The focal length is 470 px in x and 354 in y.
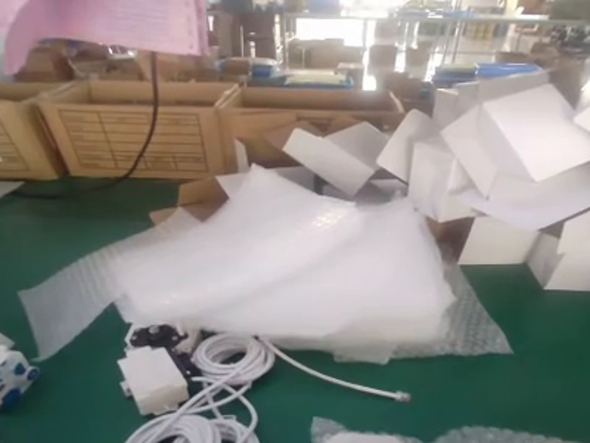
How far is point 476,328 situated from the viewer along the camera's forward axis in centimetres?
49.2

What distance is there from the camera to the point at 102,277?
0.514 m

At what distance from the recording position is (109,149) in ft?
3.062

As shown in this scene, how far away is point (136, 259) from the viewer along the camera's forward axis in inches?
20.75

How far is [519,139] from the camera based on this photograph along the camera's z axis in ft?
1.405

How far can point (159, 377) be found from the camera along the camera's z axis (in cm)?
40.1

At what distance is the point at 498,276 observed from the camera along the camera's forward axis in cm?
60.9

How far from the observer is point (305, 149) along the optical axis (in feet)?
2.285

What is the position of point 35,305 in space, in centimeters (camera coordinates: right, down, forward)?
(-29.3, 13.1, 54.7)

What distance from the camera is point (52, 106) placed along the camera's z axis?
894mm
